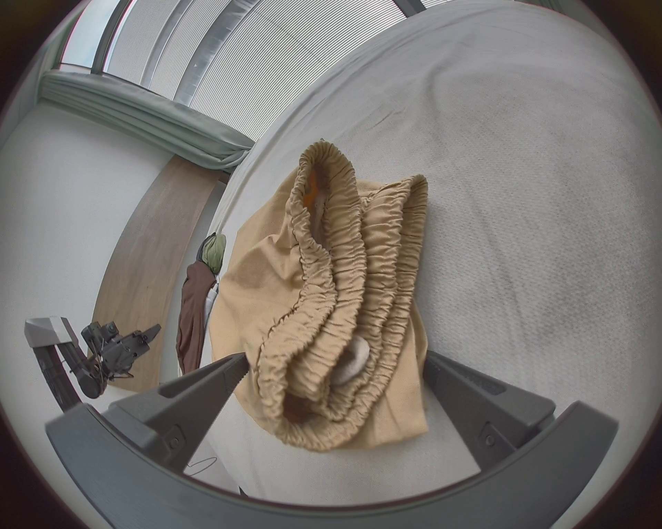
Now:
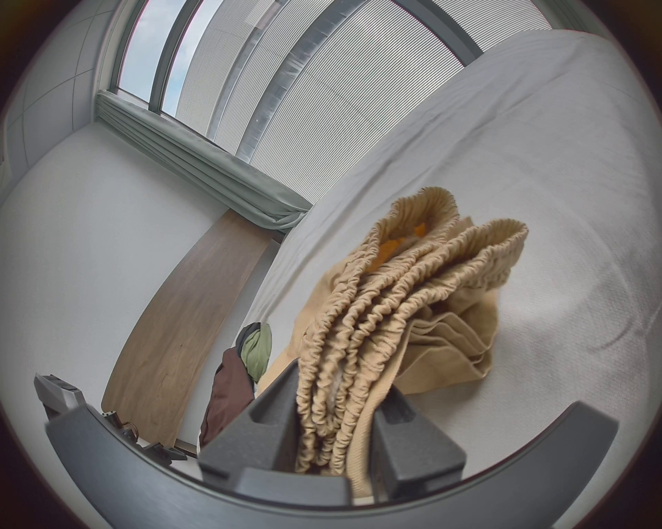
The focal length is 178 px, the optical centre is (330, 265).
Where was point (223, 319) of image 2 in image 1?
[182, 255]
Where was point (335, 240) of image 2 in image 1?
[270, 152]
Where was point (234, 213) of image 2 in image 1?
[179, 158]
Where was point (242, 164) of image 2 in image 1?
[184, 108]
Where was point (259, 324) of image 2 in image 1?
[214, 234]
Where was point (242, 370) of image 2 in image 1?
[204, 267]
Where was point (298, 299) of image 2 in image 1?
[243, 200]
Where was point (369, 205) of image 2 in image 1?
[293, 123]
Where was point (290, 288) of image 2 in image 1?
[237, 200]
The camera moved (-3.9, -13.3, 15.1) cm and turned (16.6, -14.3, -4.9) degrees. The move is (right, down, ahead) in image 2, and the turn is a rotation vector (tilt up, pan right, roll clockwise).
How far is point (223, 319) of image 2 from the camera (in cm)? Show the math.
Same point in image 1: (182, 255)
Lens distortion: too large to triangulate
Depth: about 83.5 cm
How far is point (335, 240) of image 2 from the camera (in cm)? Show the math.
Same point in image 1: (270, 152)
Lens distortion: too large to triangulate
Depth: about 40.8 cm
